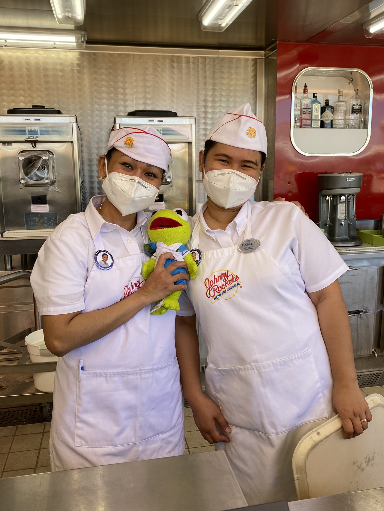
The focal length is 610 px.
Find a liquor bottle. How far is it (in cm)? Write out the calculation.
Pixel: (305, 109)
Opposite edges: (305, 83), (305, 127)
Apparent span = 127 - 83 = 44 px
Actual span ≈ 26.7 cm
Distance from the camera = focal length × actual span / apparent span = 610 × 26.7 / 44 = 370.2 cm
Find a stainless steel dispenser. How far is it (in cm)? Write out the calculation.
Pixel: (179, 153)
Opposite edges: (154, 110), (195, 211)
Apparent span = √((195 - 154)² + (211 - 110)²) = 109 px
Actual span ≈ 60.8 cm
Distance from the camera = focal length × actual span / apparent span = 610 × 60.8 / 109 = 340.3 cm
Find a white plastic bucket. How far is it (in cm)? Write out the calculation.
Pixel: (40, 356)
Opposite edges: (34, 331), (47, 391)
Apparent span = √((47 - 34)² + (391 - 331)²) = 61 px
Actual span ≈ 24.9 cm
Distance from the camera = focal length × actual span / apparent span = 610 × 24.9 / 61 = 249.0 cm
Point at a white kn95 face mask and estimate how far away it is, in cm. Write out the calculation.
Pixel: (128, 192)
Opposite edges: (103, 181), (153, 203)
Apparent span = √((153 - 103)² + (203 - 181)²) = 55 px
Actual span ≈ 15.0 cm
Distance from the camera = focal length × actual span / apparent span = 610 × 15.0 / 55 = 166.4 cm
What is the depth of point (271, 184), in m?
3.76
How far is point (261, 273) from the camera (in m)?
1.62
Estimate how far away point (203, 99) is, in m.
3.79
